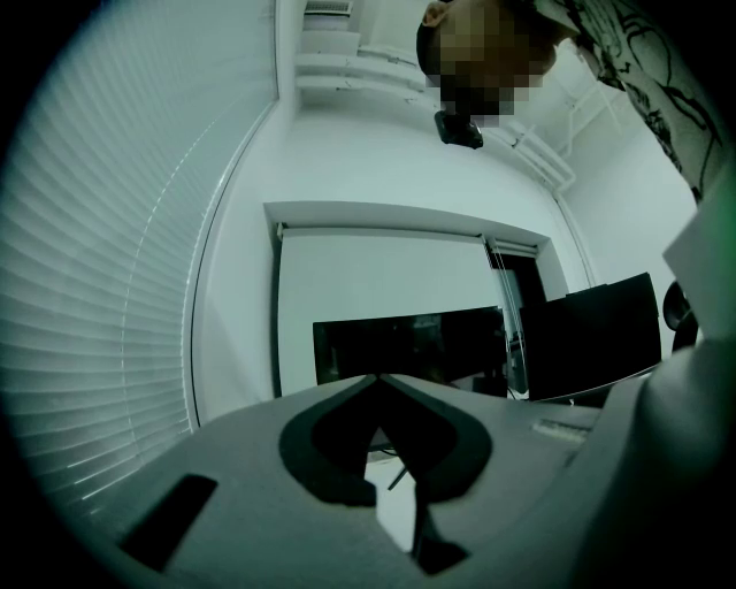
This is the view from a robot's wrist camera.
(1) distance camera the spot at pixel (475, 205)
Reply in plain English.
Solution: 92.7 cm from the camera.
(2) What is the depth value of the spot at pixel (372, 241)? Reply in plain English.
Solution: Somewhere near 86.9 cm.
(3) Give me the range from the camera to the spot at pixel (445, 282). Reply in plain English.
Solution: 89.5 cm from the camera.
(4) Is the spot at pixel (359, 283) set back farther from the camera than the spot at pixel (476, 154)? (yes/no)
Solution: No
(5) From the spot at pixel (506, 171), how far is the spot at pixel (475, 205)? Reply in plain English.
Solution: Roughly 103.9 cm in a straight line.
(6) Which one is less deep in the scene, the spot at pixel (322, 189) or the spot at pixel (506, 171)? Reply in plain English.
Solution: The spot at pixel (322, 189) is closer.
